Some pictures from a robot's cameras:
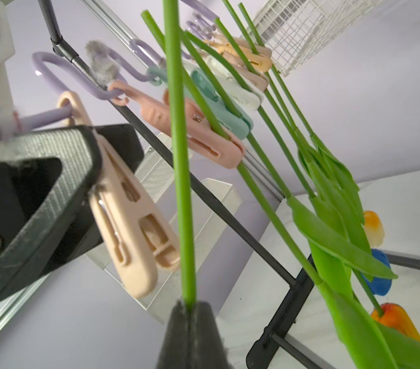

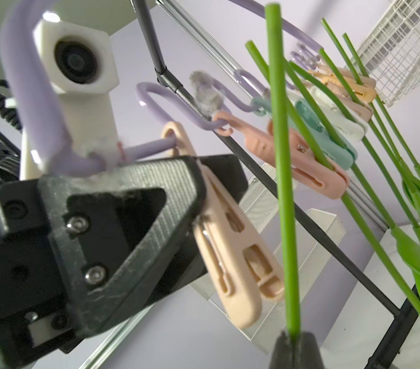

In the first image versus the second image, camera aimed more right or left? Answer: right
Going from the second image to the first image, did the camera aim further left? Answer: no
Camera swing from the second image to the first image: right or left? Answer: right
